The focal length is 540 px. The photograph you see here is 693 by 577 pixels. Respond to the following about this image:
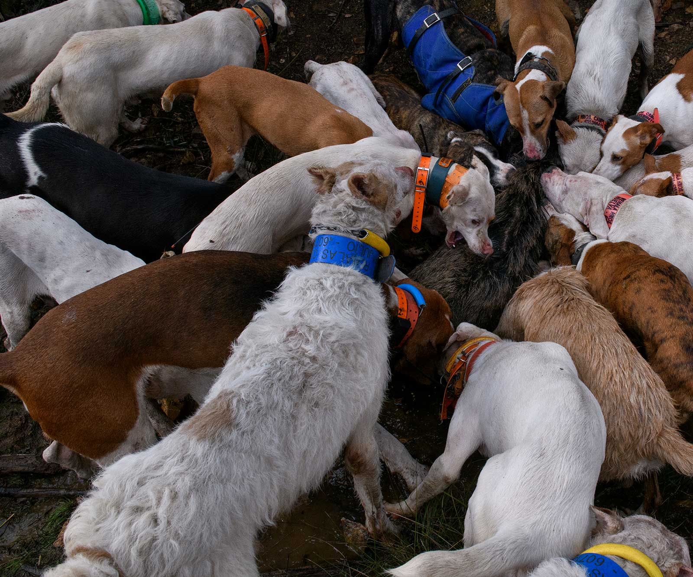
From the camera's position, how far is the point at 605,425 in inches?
118

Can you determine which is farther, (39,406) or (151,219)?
(151,219)

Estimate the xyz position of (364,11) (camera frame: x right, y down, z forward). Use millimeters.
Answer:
(203, -3207, 6211)

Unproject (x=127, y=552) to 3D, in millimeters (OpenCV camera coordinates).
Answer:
(-822, 993, 2018)

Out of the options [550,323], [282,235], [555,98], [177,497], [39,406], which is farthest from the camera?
[555,98]

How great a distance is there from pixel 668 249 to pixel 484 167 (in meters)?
1.44

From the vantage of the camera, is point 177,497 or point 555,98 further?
point 555,98

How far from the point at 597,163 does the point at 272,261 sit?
3.24 m

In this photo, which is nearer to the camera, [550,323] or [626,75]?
[550,323]

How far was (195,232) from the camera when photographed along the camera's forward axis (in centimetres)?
378

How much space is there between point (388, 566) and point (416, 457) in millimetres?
883

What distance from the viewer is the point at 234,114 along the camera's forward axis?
4.62 meters

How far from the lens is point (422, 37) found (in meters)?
5.59

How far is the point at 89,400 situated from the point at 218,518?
107 centimetres

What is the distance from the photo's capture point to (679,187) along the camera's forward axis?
13.8 feet

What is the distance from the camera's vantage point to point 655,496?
10.9ft

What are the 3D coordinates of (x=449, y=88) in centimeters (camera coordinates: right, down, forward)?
(103, -201, 538)

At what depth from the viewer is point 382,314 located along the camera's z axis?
9.87ft

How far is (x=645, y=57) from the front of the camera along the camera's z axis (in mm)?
5621

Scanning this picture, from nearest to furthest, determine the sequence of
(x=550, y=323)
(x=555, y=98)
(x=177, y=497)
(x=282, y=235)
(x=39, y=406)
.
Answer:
(x=177, y=497)
(x=39, y=406)
(x=550, y=323)
(x=282, y=235)
(x=555, y=98)

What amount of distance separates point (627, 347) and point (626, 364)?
12cm

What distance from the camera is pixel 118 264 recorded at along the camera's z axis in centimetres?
362

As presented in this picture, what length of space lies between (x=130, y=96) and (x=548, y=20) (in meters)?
4.30
